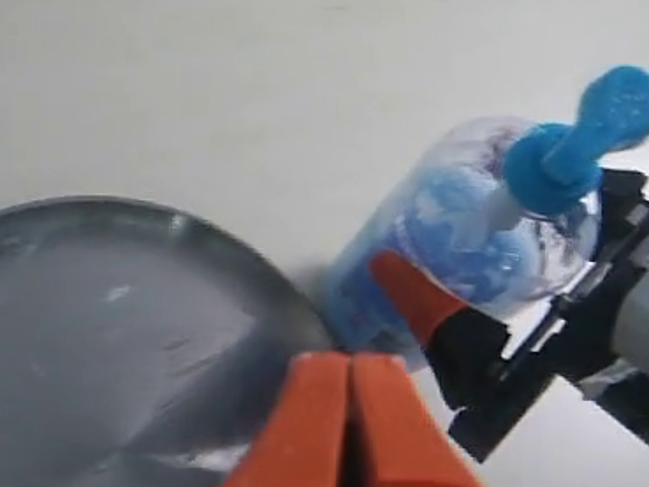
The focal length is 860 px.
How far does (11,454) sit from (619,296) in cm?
26.9

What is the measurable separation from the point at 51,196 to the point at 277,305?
134 millimetres

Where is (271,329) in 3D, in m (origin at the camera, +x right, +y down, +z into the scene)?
(-0.029, 0.047, 0.479)

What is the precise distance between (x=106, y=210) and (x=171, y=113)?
93 millimetres

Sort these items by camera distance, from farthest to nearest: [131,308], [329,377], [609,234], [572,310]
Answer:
1. [131,308]
2. [609,234]
3. [572,310]
4. [329,377]

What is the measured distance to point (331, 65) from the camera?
610mm

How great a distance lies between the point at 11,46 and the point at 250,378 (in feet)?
0.764

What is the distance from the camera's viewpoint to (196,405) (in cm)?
44.0

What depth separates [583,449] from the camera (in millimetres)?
549

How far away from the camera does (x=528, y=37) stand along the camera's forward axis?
74.4 centimetres

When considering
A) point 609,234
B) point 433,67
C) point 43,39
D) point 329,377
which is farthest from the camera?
point 433,67

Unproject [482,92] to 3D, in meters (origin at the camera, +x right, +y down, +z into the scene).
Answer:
(0.125, -0.120, 0.677)

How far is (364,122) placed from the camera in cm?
59.9

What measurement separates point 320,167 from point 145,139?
0.380ft

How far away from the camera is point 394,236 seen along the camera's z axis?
419 mm

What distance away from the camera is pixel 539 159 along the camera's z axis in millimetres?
358

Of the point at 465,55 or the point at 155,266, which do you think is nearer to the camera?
the point at 155,266

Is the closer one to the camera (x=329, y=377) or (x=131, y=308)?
(x=329, y=377)

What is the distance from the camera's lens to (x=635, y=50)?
0.818 meters

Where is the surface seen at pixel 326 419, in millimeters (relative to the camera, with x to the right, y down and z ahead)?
(0, 19, 97)

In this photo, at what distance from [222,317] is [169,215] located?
0.205ft

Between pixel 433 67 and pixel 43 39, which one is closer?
pixel 43 39

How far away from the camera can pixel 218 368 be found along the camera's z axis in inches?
17.91
